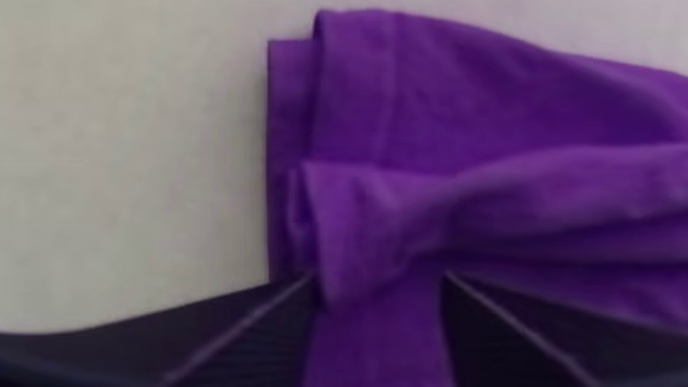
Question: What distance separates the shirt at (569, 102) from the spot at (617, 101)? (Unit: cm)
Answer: 2.0

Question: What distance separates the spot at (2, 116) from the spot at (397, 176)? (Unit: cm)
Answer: 13.7

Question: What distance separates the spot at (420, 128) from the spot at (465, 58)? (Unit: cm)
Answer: 2.7

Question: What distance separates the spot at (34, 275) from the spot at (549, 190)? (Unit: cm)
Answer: 17.8

